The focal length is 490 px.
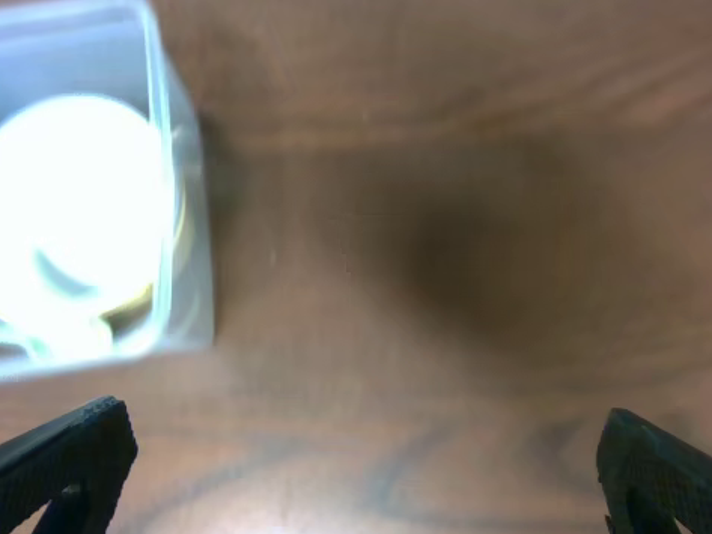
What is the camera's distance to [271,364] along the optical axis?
29.3 centimetres

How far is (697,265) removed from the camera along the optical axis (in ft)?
0.96

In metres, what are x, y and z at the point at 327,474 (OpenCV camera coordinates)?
(-0.016, 0.117, 0.275)

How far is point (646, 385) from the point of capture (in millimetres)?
277

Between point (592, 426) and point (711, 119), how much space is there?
218 mm

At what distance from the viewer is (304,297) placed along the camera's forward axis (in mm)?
303

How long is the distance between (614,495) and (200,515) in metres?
0.25

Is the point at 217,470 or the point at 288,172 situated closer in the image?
the point at 217,470

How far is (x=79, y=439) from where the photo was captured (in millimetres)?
79

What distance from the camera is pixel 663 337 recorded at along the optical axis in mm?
284

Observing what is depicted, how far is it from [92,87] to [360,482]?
0.908 ft

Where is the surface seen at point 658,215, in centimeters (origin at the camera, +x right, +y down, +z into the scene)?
(19.0, -3.2, 30.3)

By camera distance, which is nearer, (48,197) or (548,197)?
(48,197)

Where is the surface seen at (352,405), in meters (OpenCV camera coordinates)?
(-0.002, 0.081, 0.284)

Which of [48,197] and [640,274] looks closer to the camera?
[48,197]

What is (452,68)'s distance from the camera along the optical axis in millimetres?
340

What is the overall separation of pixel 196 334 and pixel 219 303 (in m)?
0.03

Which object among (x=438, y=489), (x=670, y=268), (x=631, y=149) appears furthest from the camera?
(x=631, y=149)

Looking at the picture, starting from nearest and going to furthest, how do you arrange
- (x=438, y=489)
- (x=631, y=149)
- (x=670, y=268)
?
(x=438, y=489), (x=670, y=268), (x=631, y=149)

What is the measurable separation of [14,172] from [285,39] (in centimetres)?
19.8

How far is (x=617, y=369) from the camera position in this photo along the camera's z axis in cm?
28.1

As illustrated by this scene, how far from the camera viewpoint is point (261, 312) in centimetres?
30.2

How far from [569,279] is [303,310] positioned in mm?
164
